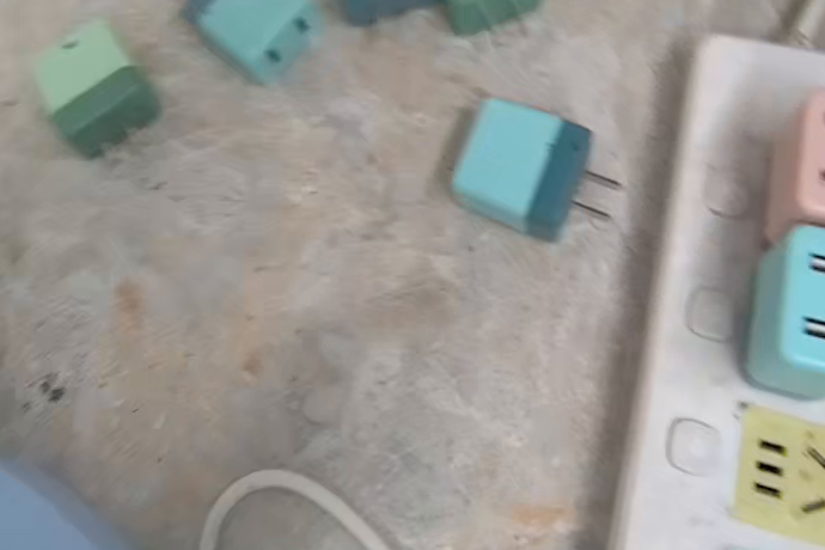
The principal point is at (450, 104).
Where is the blue cube socket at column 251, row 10 located with respect to the camera? Answer as x, y, z in centimetres, with axes x forward, y left, z up.
(34.9, 7.2, 6.0)
